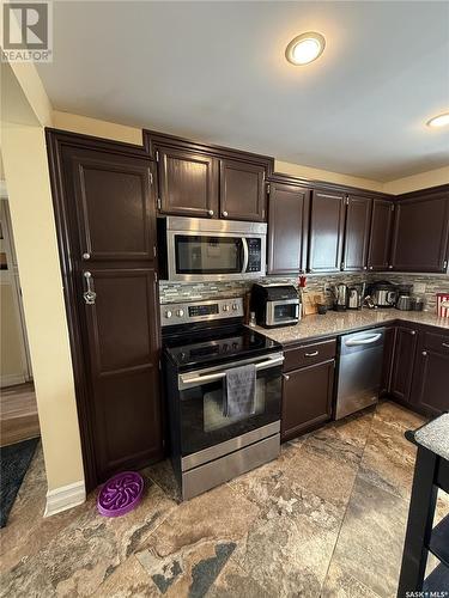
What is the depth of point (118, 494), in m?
1.597
